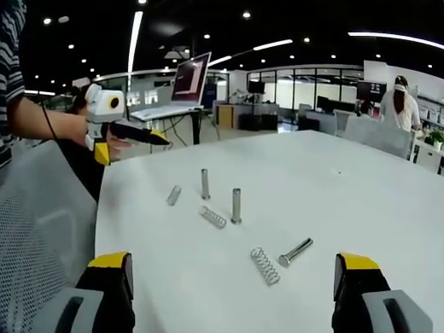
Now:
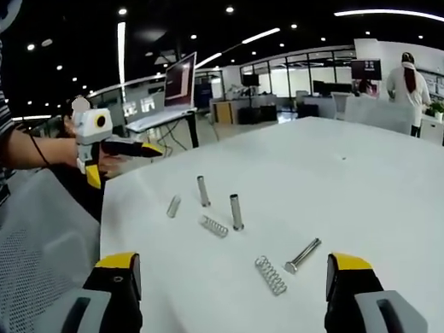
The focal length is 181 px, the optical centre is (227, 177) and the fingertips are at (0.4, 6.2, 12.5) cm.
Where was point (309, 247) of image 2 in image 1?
[302, 244]
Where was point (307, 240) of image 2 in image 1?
[300, 238]
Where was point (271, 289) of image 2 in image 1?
[264, 279]
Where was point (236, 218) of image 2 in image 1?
[236, 211]
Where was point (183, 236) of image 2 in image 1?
[181, 224]
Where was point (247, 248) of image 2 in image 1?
[243, 241]
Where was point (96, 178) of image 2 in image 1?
[105, 155]
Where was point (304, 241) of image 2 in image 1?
[297, 239]
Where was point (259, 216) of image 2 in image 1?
[256, 213]
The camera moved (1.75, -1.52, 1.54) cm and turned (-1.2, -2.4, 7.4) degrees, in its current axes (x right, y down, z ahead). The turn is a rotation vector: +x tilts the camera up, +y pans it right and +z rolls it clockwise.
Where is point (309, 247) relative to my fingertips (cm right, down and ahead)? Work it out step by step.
Same point in image 1: (302, 244)
Lens distortion: too large to triangulate
Depth by eye ≈ 20.3 cm
Right of the camera ≈ 10.4 cm
Down from the camera ≈ 8.9 cm
From the fingertips = (right, down, depth) - fingertips = (10.4, 8.9, 20.3) - (0.4, 6.2, 12.5) = (10.0, 2.7, 7.8) cm
Between the fingers? no
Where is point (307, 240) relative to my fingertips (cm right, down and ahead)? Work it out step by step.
Same point in image 1: (300, 238)
Lens distortion: noticeable, but triangulation still works here
Without the rotation = (300, 238) rotated by (1.2, 2.4, -7.4) degrees = (316, 224)
Parallax in y = 224 - 240 = -16 px
Pixels from centre = 224 - 177 = 47 px
Depth = (focal length * move down - pixels from centre * move ahead) / parallax = (181 * (-1.52) - 47 * 1.54) / (-16) = (-275.12 - 72.38) / (-16) = -347.5 / (-16) = 21.7 cm
Right of the camera ≈ 10.8 cm
Down from the camera ≈ 8.4 cm
From the fingertips = (right, down, depth) - fingertips = (10.8, 8.4, 21.7) - (0.4, 6.2, 12.5) = (10.4, 2.2, 9.2) cm
Between the fingers? no
